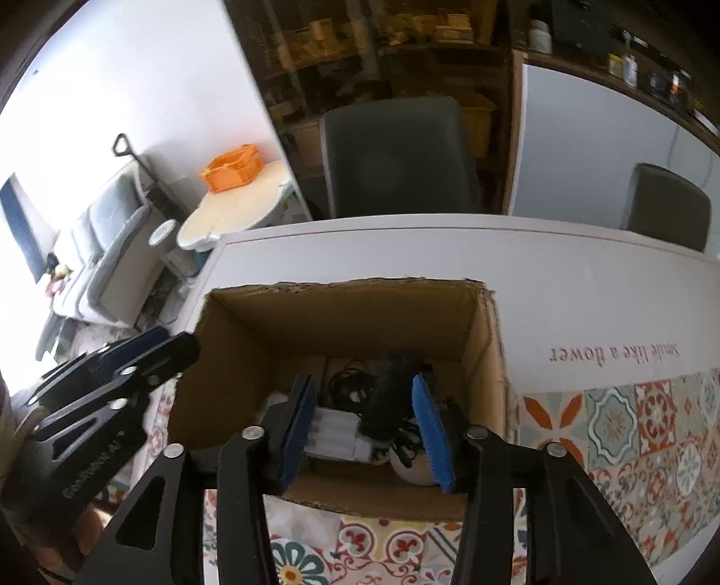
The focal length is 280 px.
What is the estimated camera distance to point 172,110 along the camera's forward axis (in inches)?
37.76

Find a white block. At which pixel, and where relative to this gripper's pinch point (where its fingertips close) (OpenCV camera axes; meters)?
[338,432], offset (-0.025, 0.077, 0.110)

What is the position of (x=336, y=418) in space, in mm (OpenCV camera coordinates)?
(-26, 102, 247)

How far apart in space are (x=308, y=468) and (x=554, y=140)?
985 mm

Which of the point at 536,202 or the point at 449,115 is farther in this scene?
the point at 536,202

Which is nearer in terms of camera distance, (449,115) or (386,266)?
(386,266)

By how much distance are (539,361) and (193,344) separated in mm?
339

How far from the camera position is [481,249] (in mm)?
382

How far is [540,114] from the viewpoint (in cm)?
52.4

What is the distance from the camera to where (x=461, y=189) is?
0.651 meters

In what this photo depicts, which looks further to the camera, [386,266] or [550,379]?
[386,266]

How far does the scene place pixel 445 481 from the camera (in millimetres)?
67

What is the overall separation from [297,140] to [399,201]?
56.3cm

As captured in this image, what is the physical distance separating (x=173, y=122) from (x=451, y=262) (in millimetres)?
1706

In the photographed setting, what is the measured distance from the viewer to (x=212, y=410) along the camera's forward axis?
0.213 meters

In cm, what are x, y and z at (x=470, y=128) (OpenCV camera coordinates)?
(37.6, -64.3, 77.5)

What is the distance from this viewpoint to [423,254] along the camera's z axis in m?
0.398

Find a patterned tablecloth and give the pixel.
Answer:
(621, 432)

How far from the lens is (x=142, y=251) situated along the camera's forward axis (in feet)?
4.484
